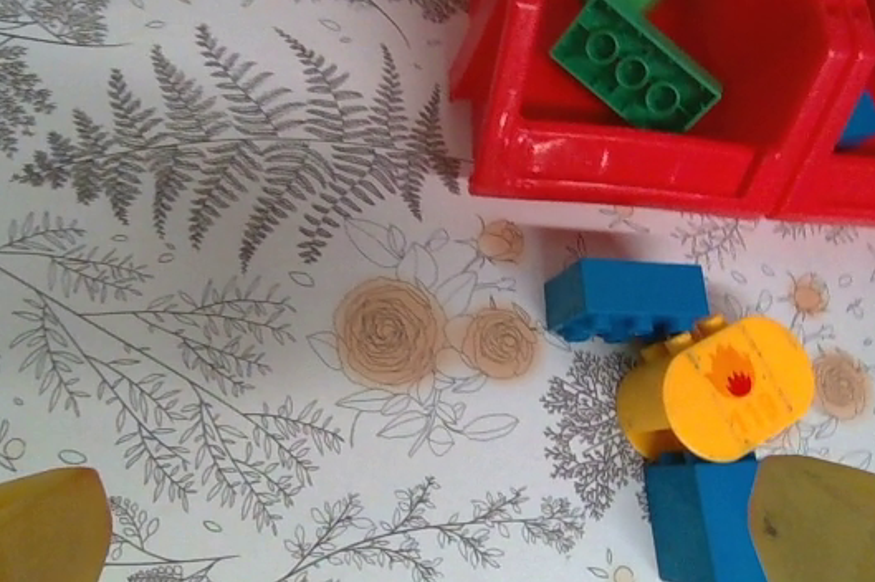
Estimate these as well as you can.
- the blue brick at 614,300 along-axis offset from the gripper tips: 12 centimetres
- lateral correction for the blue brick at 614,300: right
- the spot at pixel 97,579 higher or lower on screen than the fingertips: lower
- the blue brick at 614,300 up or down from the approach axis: down
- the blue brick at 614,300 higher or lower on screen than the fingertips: higher
